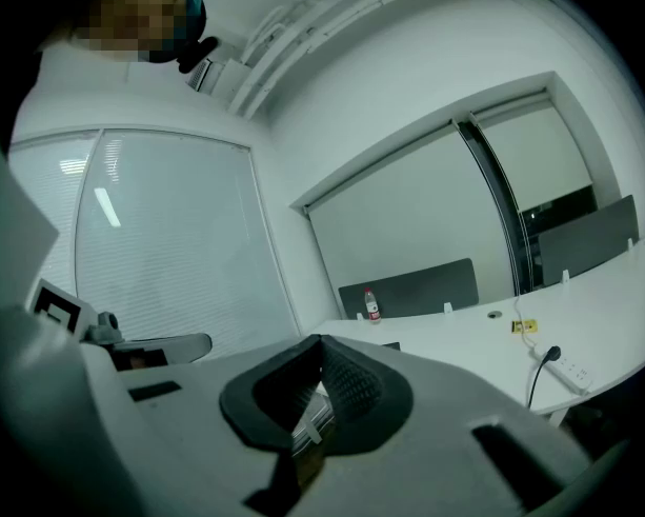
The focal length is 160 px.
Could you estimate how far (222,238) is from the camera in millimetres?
880

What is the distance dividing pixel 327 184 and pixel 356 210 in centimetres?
29.8

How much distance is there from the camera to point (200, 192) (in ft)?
2.708

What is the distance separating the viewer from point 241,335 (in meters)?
0.805

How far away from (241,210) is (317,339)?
1.155m

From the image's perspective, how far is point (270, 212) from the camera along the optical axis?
117.1 cm

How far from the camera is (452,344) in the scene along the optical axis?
44.4 centimetres

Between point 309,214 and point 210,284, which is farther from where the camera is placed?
point 309,214

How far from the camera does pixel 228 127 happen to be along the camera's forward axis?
1045 mm

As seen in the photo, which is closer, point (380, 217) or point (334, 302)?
point (380, 217)

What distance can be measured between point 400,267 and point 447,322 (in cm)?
45.5

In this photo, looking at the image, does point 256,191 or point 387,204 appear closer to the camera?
point 387,204

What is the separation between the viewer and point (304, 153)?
3.741ft

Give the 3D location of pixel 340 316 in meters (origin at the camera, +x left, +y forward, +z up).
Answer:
(-0.165, 1.395, -0.531)

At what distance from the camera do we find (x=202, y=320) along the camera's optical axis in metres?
0.682

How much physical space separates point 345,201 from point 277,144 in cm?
96.0

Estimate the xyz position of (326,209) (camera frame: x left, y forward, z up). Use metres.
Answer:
(-0.035, 1.270, 0.409)

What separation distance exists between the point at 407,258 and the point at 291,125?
1488mm

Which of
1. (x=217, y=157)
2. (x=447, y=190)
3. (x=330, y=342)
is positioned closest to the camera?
(x=330, y=342)

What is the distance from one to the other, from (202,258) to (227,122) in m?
1.284

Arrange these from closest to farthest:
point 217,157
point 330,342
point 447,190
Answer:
1. point 330,342
2. point 447,190
3. point 217,157

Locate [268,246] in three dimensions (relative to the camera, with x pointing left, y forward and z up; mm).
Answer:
(390, 1113, 85)

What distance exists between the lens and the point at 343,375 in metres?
0.077
